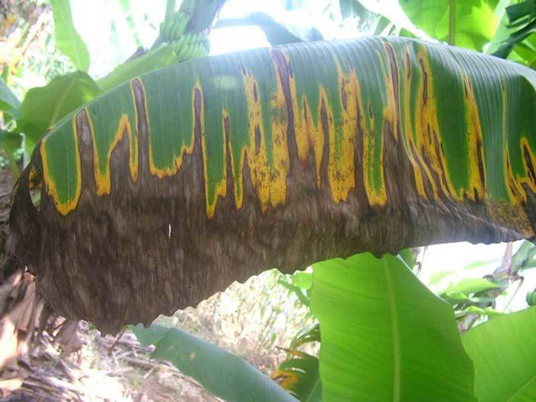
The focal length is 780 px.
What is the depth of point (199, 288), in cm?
296.3
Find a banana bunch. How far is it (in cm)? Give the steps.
Location: (190, 46)
Opposite edges: (174, 50), (208, 42)
Span in the image = √((208 - 174)² + (50 - 42)²) = 35 px
True span ≈ 18.8 cm
Distance from the camera = focal length × true span / span in the image = 780 × 18.8 / 35 = 419.0 cm
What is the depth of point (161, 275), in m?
2.959
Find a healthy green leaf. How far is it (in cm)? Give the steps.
Location: (53, 103)
Opposite edges: (18, 130), (90, 77)
Span in the image = √((90 - 18)² + (130 - 77)²) = 89 px
True span ≈ 49.2 cm
Distance from the camera = focal length × true span / span in the image = 780 × 49.2 / 89 = 431.2 cm
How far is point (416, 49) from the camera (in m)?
3.432
